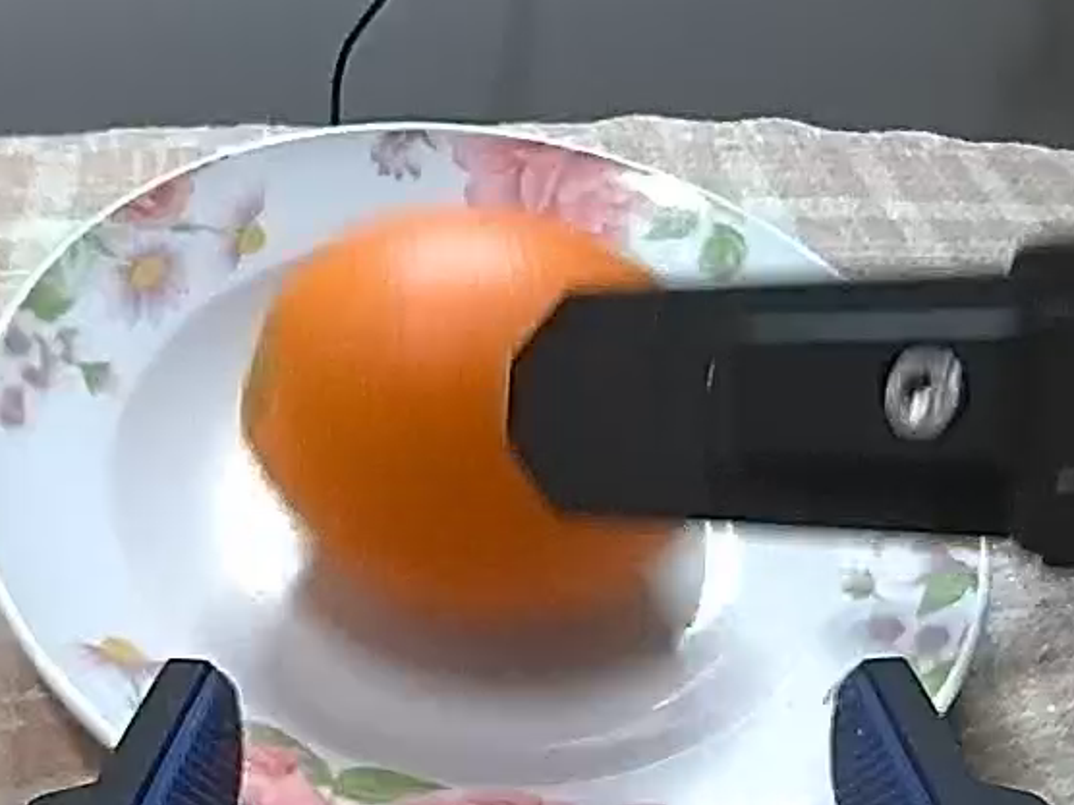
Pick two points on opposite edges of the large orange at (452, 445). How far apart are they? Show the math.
True span ≈ 5.8 cm
Endpoints: (435, 209), (466, 623)
Span in the image = sqrt((466 - 435)^2 + (623 - 209)^2) = 415 px
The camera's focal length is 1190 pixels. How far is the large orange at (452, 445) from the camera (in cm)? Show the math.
Depth = focal length * true span / span in the image = 1190 * 5.8 / 415 = 16.6 cm
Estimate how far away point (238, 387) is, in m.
0.224
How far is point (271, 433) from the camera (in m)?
0.165
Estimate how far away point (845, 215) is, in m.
0.335
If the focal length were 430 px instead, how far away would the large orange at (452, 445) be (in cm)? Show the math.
Depth = focal length * true span / span in the image = 430 * 5.8 / 415 = 6.0 cm
